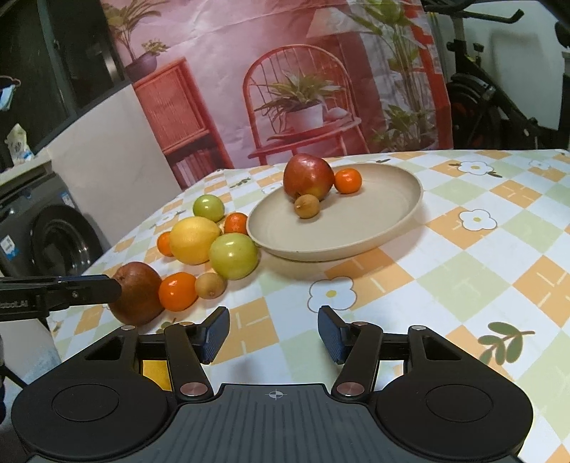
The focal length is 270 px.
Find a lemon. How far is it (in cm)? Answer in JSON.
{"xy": [192, 237], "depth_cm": 28.7}
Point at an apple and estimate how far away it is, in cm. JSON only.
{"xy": [307, 174], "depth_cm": 29.8}
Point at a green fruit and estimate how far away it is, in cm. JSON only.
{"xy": [234, 256], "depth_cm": 24.3}
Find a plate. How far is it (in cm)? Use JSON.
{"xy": [351, 225], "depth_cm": 26.4}
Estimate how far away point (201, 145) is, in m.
0.863
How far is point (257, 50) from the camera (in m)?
0.729
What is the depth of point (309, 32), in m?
0.712
